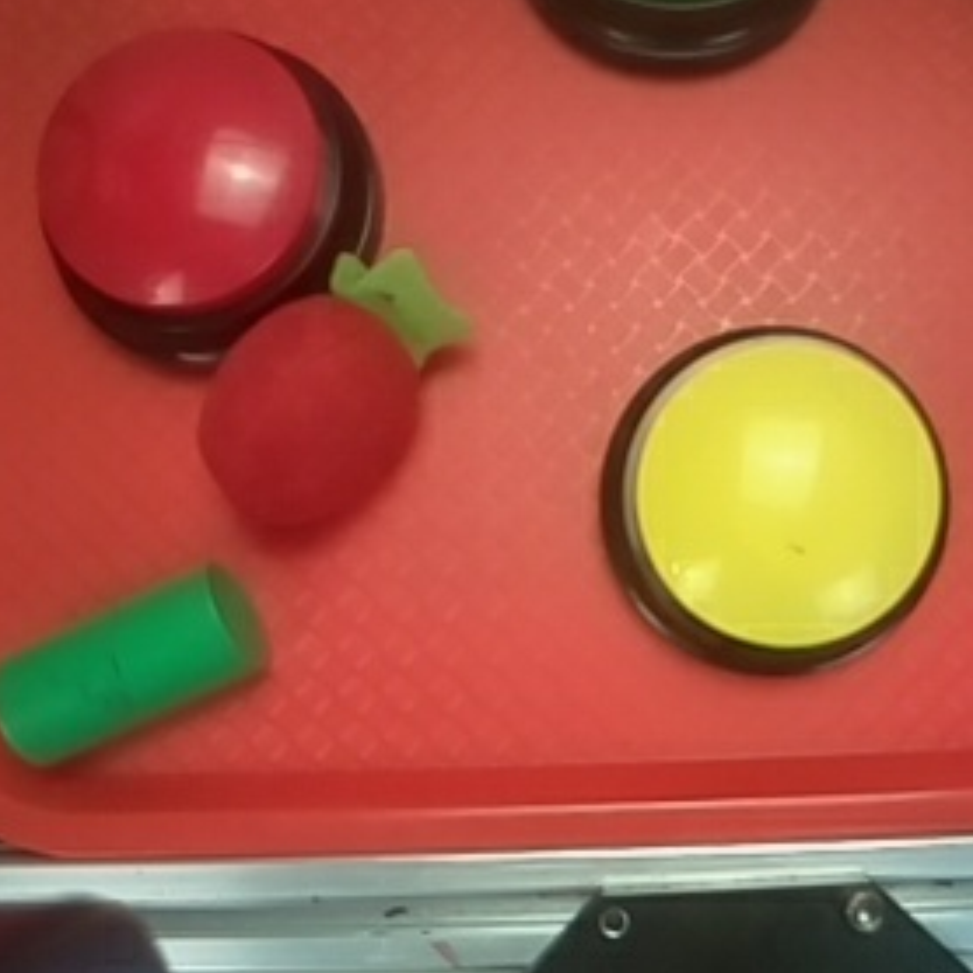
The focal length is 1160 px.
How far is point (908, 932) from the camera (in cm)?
26.6
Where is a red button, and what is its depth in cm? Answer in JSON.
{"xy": [190, 176], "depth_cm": 26.3}
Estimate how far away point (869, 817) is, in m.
0.28
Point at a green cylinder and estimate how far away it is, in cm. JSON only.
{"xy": [131, 663], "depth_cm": 26.3}
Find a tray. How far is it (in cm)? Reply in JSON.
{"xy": [624, 754], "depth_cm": 28.8}
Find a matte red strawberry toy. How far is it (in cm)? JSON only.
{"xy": [309, 407], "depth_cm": 25.7}
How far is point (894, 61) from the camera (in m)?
0.30
